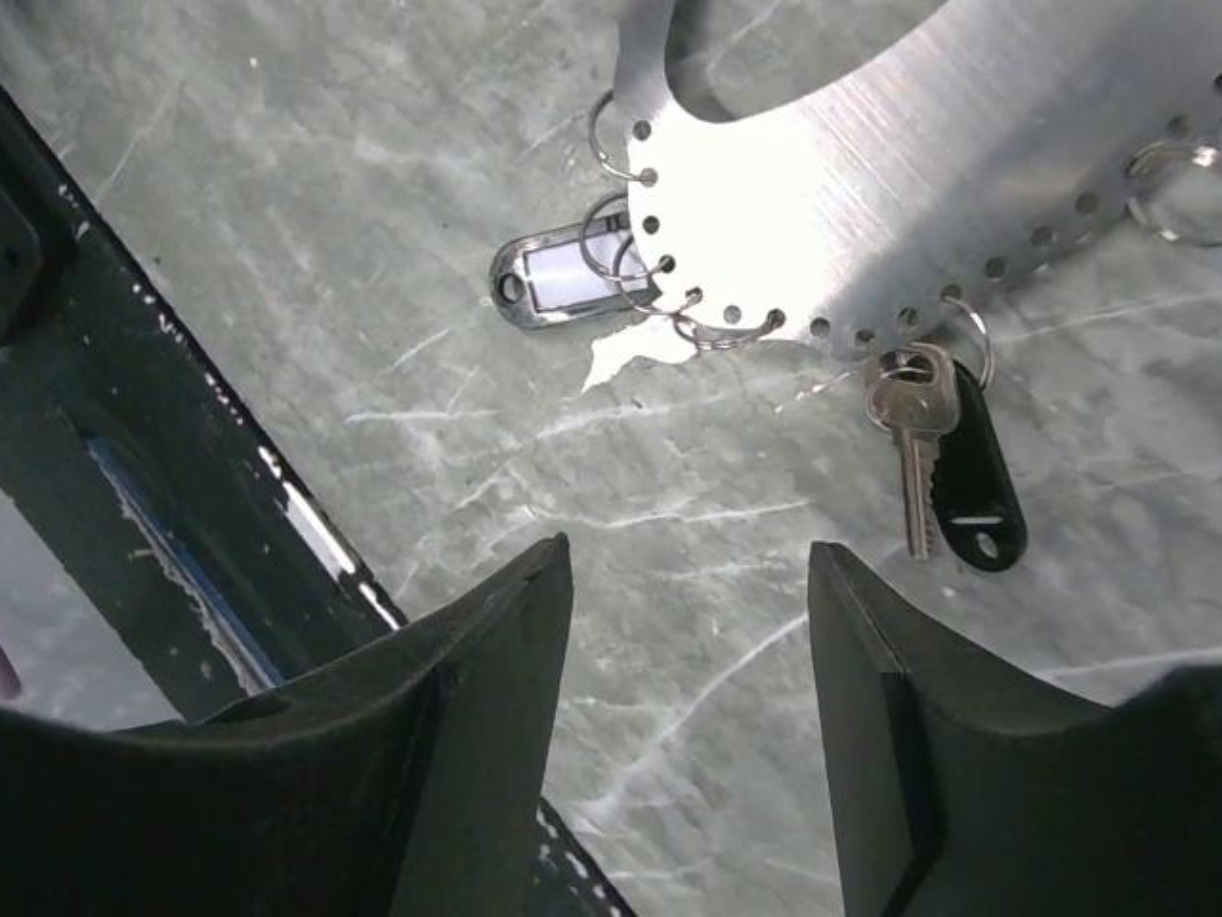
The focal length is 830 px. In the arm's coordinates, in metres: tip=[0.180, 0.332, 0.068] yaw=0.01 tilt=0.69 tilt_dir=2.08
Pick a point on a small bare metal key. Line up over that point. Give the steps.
Small bare metal key: pixel (913, 402)
Going straight down, the gripper lands at: (785, 475)
Error right in the picture ≈ 0.030 m
Error up in the picture ≈ 0.022 m
Picture right, in the arm's axes = (cos(yaw), sin(yaw)) = (cos(0.01), sin(0.01)) = (1.000, 0.010)
Picture up, in the arm's axes = (-sin(yaw), cos(yaw)) = (-0.010, 1.000)
Move = error right · picture right + error up · picture up = 0.030 · (1.000, 0.010) + 0.022 · (-0.010, 1.000) = (0.030, 0.022) m
Goal = tip + move = (0.180, 0.332) + (0.030, 0.022) = (0.210, 0.354) m
Distance to move = √(0.030² + 0.022²) = 0.037 m
Lined up before moving (within 0.02 m)? 0.037 ≥ 0.02, so no
